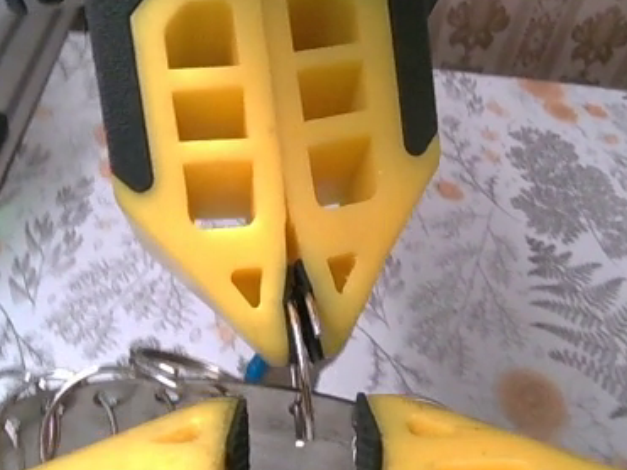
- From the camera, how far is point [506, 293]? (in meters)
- I'd say 0.43 m.
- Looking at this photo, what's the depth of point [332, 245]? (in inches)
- The depth is 4 in.
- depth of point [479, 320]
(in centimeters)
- The camera is 41 cm from point [479, 320].
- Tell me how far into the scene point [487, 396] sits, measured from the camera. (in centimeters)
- 38 cm from the camera.
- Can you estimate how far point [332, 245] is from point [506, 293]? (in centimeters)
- I'd say 35 cm.
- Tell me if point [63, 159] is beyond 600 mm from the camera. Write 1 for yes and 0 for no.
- 0
